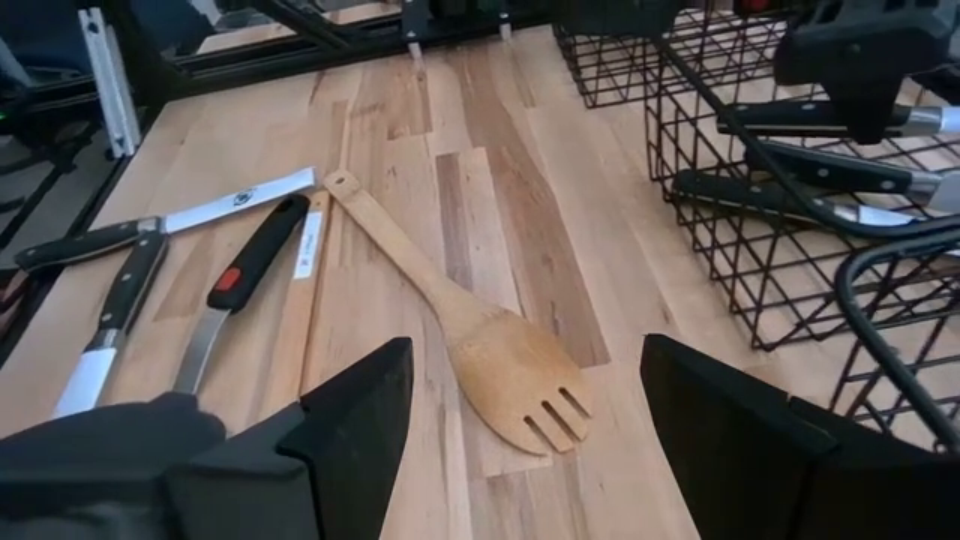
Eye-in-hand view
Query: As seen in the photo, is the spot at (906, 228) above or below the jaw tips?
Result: In the photo, the spot at (906, 228) is above the jaw tips.
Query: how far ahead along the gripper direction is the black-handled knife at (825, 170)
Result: About 23.1 cm along the axis.
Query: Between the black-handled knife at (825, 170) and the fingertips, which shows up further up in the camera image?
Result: In the camera image, the black-handled knife at (825, 170) appears further up.
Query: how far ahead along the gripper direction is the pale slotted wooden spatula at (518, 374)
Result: About 13.8 cm along the axis.
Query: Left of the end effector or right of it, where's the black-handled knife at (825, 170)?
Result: Looks like right.
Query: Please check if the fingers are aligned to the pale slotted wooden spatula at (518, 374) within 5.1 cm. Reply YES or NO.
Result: NO
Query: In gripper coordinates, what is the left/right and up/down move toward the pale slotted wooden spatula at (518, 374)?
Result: Move 0.5 cm right and 9.4 cm down.
